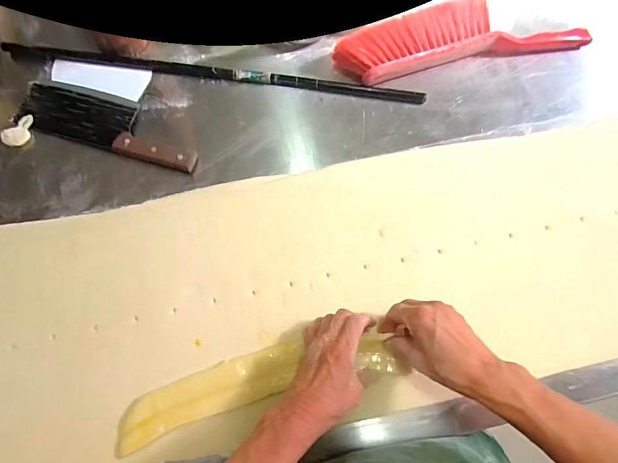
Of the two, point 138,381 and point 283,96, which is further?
point 283,96

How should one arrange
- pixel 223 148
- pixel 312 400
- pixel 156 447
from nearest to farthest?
pixel 312 400
pixel 156 447
pixel 223 148

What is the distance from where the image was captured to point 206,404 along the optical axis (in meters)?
0.436

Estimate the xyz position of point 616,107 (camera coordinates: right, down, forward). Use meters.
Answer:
(0.465, -0.187, 0.576)

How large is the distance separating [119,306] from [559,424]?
480 mm

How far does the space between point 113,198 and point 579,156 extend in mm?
664

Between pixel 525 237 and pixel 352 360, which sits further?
pixel 525 237

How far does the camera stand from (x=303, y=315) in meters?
0.479

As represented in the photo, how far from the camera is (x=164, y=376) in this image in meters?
0.454

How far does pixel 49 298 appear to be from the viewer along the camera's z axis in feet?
1.611

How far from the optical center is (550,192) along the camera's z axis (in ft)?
1.728

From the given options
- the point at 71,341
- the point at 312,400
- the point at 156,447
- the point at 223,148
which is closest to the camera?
the point at 312,400

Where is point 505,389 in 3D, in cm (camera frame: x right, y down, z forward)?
(16.9, 13.6, 32.7)

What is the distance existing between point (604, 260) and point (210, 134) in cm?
57.0

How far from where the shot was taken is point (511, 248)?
50.4 centimetres

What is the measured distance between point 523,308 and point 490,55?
39.8cm

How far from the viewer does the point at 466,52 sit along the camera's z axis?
0.579 m

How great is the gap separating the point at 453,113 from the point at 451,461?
1.517 feet

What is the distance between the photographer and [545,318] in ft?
1.556

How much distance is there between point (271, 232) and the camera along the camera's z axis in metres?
0.513

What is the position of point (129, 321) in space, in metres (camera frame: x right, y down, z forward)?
(-0.227, 0.113, 0.481)

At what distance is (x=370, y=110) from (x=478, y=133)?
0.165 m

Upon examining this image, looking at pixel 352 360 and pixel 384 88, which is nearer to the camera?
pixel 352 360
